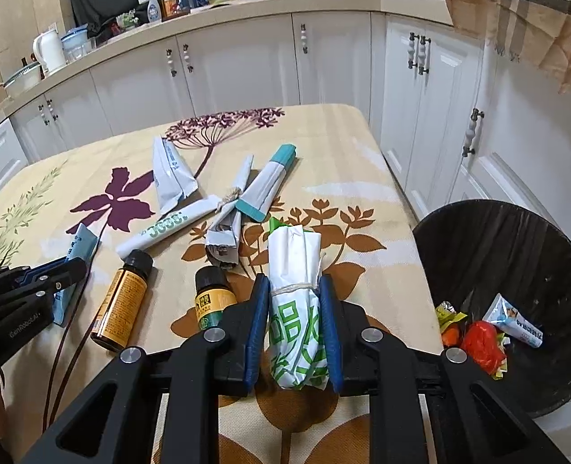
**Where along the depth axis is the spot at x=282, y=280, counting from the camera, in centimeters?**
Approximately 11.8 centimeters.

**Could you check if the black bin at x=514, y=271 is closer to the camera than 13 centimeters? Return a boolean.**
false

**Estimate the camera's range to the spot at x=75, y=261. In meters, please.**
It's roughly 0.172 meters from the lens.

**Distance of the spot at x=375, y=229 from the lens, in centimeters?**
Maybe 18.2 centimeters.

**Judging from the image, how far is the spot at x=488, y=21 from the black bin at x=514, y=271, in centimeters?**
Just about 40.8 centimeters.

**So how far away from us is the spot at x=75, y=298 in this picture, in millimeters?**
Roughly 171 millimeters.

